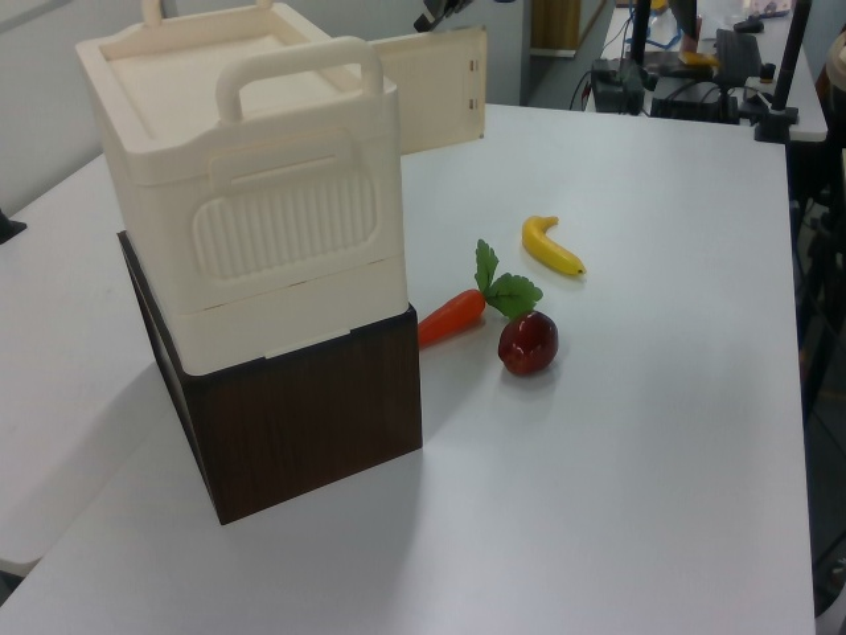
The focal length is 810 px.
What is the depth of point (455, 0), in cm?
102.8
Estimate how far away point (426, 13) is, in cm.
106.1
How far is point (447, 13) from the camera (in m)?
1.063
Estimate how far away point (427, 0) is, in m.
1.027
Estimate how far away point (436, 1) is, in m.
1.007
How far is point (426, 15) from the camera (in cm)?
106.1
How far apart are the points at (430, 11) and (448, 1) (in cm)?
3.2
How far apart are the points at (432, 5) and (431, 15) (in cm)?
2.5
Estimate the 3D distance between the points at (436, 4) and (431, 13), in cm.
4.5
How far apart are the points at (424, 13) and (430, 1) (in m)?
0.031
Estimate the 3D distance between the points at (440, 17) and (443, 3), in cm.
4.9
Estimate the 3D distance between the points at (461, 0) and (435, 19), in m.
0.049
